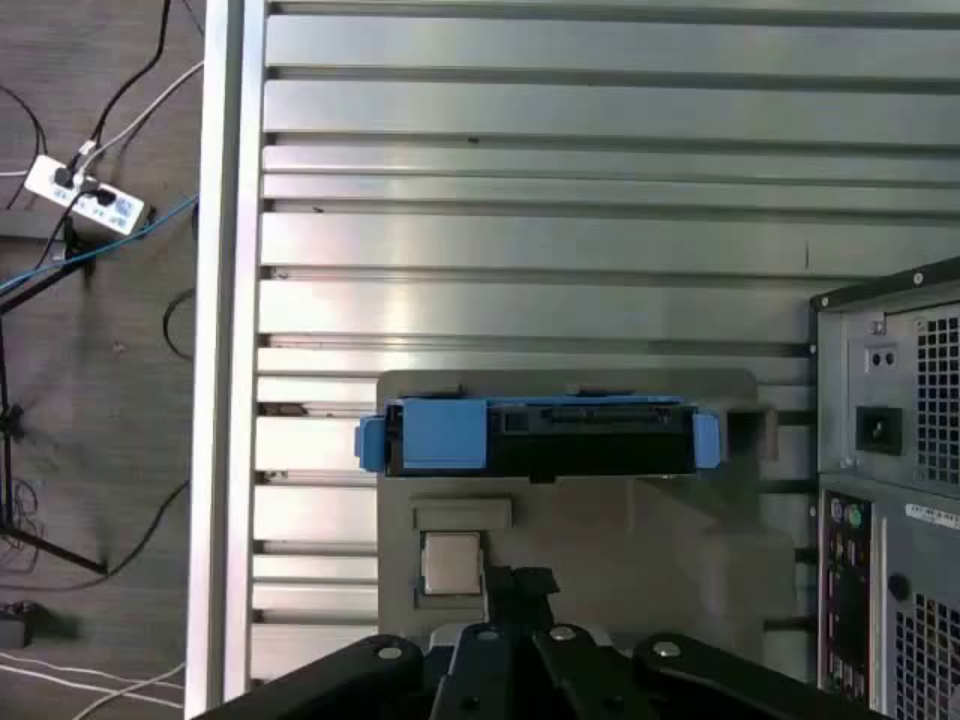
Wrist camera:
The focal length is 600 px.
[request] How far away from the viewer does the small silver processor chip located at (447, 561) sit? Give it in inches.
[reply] 12.8 inches
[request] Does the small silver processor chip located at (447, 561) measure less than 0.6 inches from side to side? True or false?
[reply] False
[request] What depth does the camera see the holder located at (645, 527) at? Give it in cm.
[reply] 33.5 centimetres
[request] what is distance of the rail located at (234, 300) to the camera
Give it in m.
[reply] 0.349 metres
